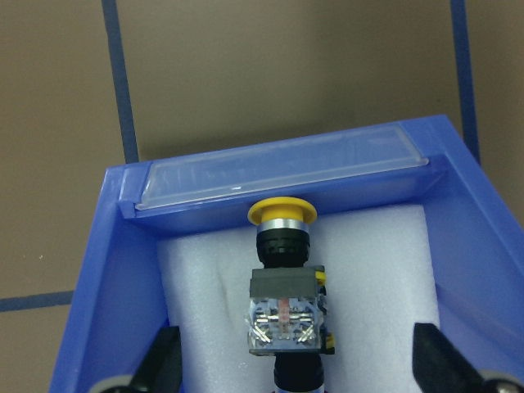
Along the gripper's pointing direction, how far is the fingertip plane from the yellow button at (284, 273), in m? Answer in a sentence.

The gripper's remaining advance to be level with the yellow button at (284, 273) is 0.036 m.

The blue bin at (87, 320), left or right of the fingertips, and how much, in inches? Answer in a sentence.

Measured sideways from the fingers, the position of the blue bin at (87, 320) is 3.5 in to the left.

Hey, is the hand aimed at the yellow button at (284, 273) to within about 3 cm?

Yes.

